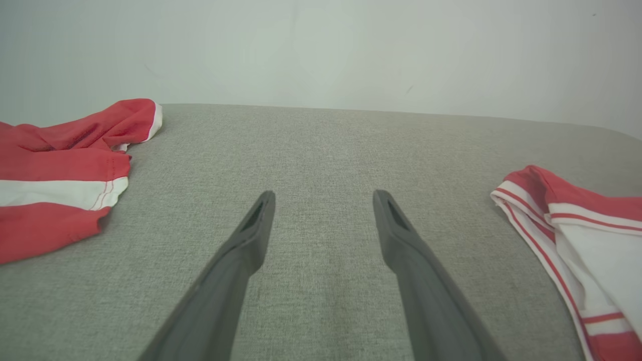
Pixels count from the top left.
In the real scene, the surface at (532, 100) and the surface at (404, 344) are separated by 75.2 centimetres, point to point.
The depth of the surface at (59, 250) is 16.5 centimetres.
The surface at (494, 289) lies at roughly 16.6 centimetres from the camera.
In camera coordinates, the surface at (532, 100) has a depth of 60.2 centimetres.
